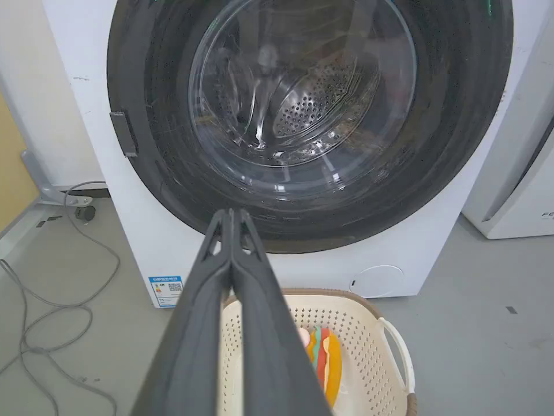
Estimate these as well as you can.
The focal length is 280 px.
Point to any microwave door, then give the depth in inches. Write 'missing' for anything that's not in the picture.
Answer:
missing
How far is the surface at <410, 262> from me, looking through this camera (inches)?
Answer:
24.1 inches.
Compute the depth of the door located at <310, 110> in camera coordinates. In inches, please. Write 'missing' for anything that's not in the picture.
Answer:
17.5 inches.
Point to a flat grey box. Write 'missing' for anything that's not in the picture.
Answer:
missing
